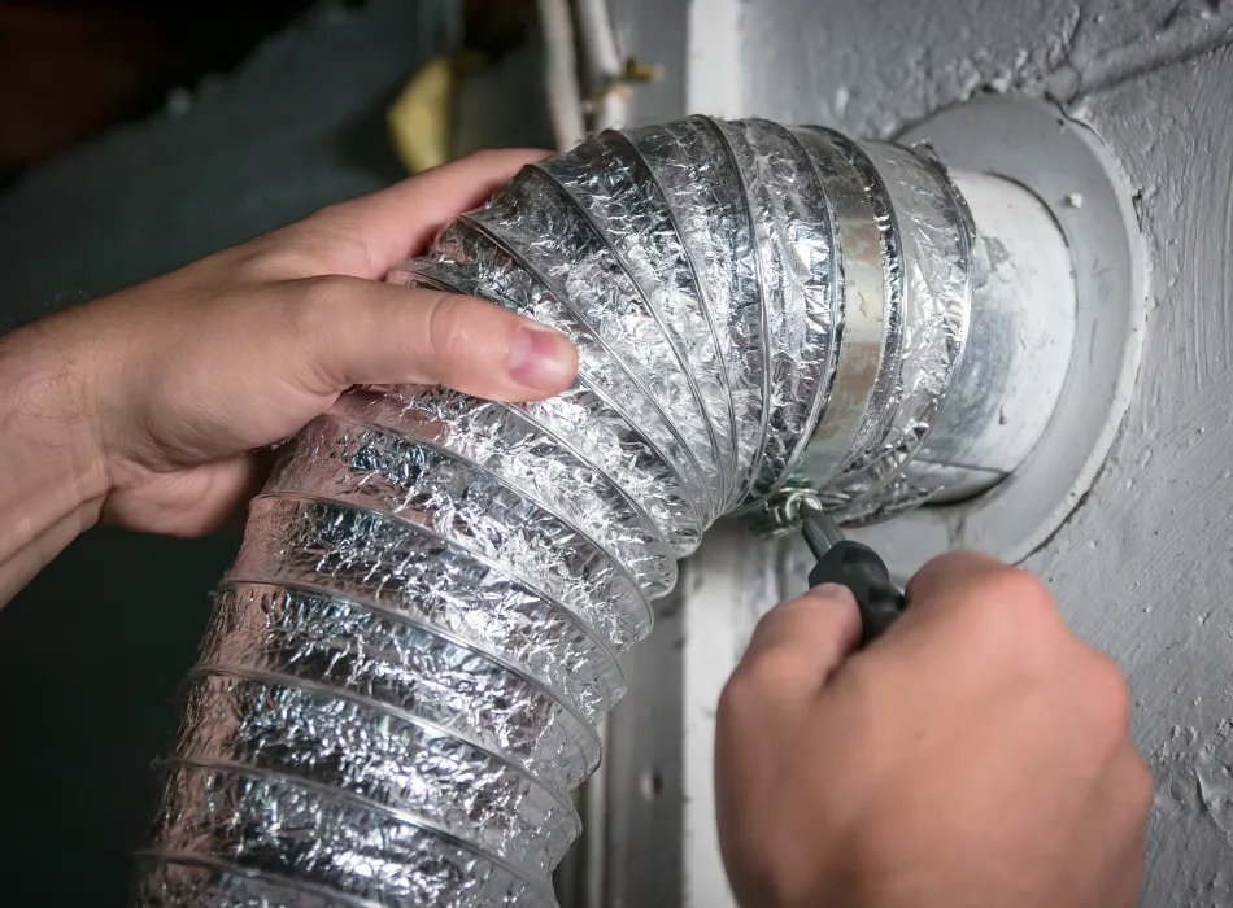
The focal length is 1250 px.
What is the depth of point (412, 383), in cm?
34.3
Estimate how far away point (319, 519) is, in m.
0.33
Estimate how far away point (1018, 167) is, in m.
0.42
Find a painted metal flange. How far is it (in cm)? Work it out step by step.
Location: (1097, 326)
Edge pixels: (1015, 559), (1070, 119)
Apparent size = √((1070 - 1015)² + (559 - 119)²) = 443 px
True size ≈ 14.5 cm
Distance from the camera = focal length · true size / apparent size = 1250 · 14.5 / 443 = 40.9 cm
